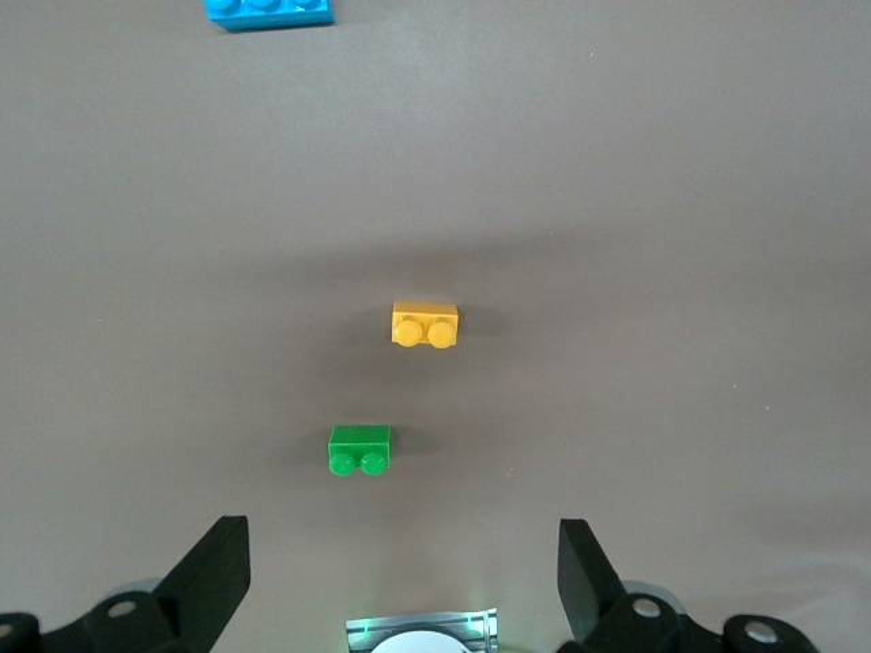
The maximum extent of the yellow block at column 418, row 323 is roughly 0.062 meters.
From the lens, the yellow block at column 418, row 323 is about 0.493 meters away.
From the image, the width of the yellow block at column 418, row 323 is estimated at 0.041 meters.
From where the picture was taken, the green two-stud brick at column 355, row 448 is about 0.546 meters away.
From the image, the width of the green two-stud brick at column 355, row 448 is estimated at 0.045 meters.
The overall length of the green two-stud brick at column 355, row 448 works out to 0.063 meters.
